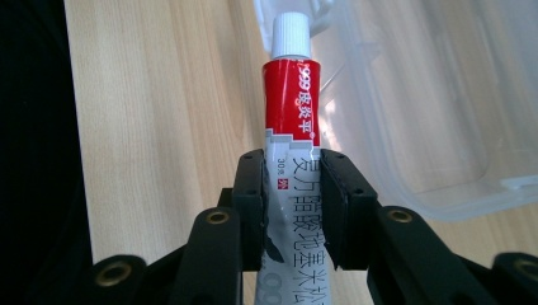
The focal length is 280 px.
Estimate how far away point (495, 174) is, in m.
0.267
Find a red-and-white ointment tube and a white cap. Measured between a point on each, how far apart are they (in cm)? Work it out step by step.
Red-and-white ointment tube: at (292, 282), depth ≈ 9.2 cm
White cap: at (289, 23), depth ≈ 10.9 cm
Offset in the image plane ≈ 9.4 cm
Depth offset = 10.9 − 9.2 = 1.7 cm
Straight-line distance = √(offset in the image plane² + depth offset²) = √(9.4² + 1.7²) = 9.6 cm
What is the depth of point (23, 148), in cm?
20.2
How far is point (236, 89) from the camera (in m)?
0.238
